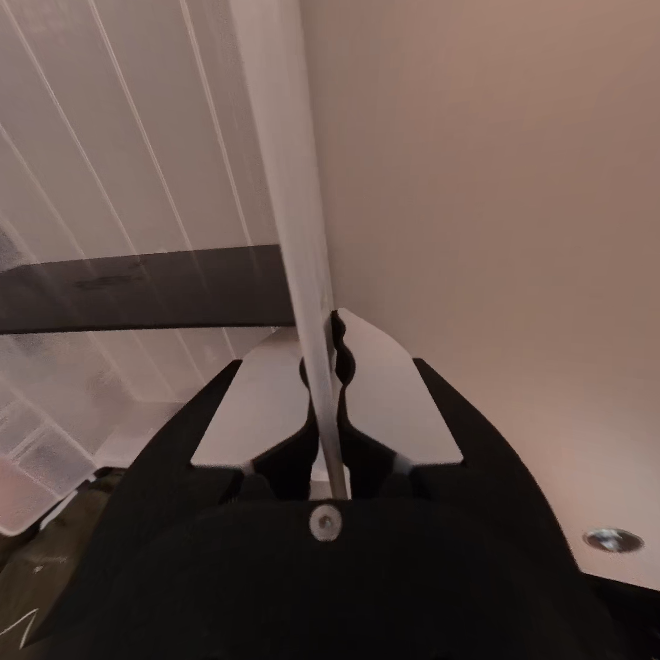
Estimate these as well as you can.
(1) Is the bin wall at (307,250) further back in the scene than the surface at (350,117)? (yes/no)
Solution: no
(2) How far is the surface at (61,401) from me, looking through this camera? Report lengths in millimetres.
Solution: 191 millimetres
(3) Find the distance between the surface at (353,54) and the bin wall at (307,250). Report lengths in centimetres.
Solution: 9.4 centimetres
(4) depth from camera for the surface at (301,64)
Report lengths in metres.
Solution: 0.101 metres
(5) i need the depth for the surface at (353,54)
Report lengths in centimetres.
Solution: 10.7 centimetres
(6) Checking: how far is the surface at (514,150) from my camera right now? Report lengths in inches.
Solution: 4.3 inches
